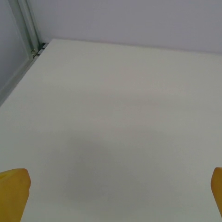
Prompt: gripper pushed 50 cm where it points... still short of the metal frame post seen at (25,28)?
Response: no

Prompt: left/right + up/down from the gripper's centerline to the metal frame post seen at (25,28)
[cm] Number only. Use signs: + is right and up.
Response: -21.1, 6.1

